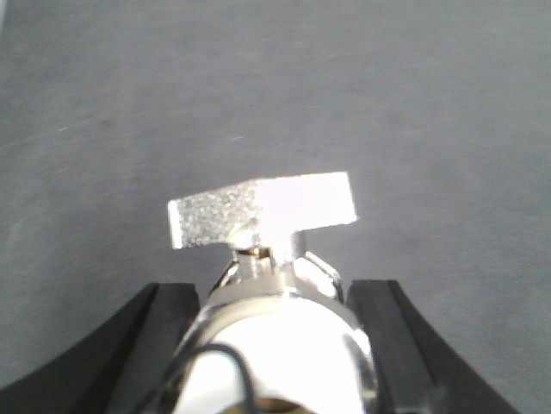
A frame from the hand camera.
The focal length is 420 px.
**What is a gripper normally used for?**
It is used to grasp and hold objects.

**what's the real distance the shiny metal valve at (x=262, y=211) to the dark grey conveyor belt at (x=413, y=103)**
13.9 in

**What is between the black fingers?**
A shiny metal fitting

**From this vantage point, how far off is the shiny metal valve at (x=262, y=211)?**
4.1 in

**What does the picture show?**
A shiny metal fitting with a flat T-shaped handle sits between two black gripper fingers, above a dark grey surface.

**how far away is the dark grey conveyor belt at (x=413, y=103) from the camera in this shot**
16.3 in

